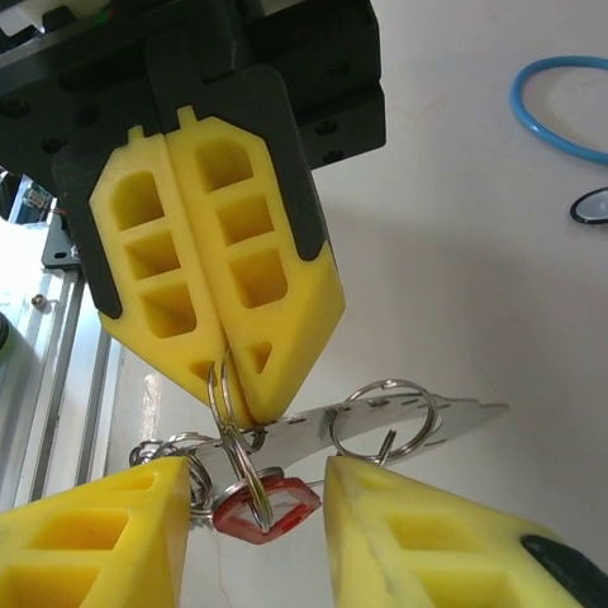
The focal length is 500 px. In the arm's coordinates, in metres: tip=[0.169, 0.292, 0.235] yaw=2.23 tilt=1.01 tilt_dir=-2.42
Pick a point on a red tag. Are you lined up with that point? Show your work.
Red tag: at (265, 508)
Where the gripper would land if lowered straight down: (259, 486)
Error right in the picture ~ 0.001 m
Error up in the picture ~ -0.003 m
Picture right, in the arm's axes = (cos(yaw), sin(yaw)) = (cos(2.23), sin(2.23)) = (-0.612, 0.790)
Picture up, in the arm's axes = (-sin(yaw), cos(yaw)) = (-0.790, -0.612)
Move = error right * picture right + error up * picture up = 0.001 * (-0.612, 0.790) + (-0.003) * (-0.790, -0.612) = (0.002, 0.003) m
New position = tip + move = (0.169, 0.292) + (0.002, 0.003) = (0.171, 0.295) m
Distance to move = sqrt(0.002**2 + 0.003**2) = 0.004 m
Lined up (within 0.02 m)? 0.004 < 0.02, so yes
